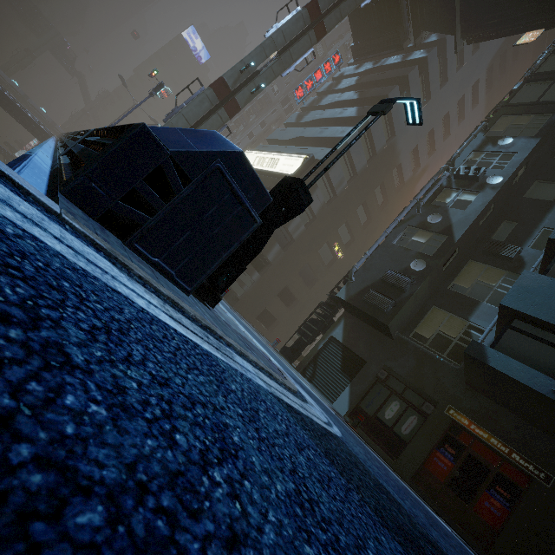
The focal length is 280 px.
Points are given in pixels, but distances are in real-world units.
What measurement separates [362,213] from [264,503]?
31598 millimetres

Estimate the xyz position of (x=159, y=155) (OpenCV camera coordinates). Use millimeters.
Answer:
(-1393, -1444, 3289)

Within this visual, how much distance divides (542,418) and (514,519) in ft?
9.82

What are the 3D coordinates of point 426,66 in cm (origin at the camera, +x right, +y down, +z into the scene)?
(1429, -2030, 2667)

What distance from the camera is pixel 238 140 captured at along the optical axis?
46250 mm

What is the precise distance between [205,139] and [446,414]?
11.8 metres

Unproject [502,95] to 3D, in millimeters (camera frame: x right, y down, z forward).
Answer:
(29751, -24019, 36688)

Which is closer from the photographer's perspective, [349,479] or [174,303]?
[349,479]

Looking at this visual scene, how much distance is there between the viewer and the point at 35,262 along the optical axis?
110cm

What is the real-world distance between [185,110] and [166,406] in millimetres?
20008

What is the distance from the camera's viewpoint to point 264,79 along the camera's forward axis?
19.0 metres

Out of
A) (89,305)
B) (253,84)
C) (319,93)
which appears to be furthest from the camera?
(319,93)

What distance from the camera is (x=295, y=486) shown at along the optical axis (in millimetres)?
1286

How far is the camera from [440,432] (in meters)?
9.94

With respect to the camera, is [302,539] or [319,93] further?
[319,93]

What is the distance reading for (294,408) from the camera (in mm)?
3270

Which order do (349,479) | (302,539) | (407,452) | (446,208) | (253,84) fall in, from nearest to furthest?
(302,539) → (349,479) → (407,452) → (446,208) → (253,84)

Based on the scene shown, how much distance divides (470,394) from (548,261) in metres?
5.52

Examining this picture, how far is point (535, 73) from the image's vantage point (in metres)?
16.6

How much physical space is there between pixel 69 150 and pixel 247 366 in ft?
24.5

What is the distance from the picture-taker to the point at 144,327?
1.48 meters

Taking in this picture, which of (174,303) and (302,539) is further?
(174,303)

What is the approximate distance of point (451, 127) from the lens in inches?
1282
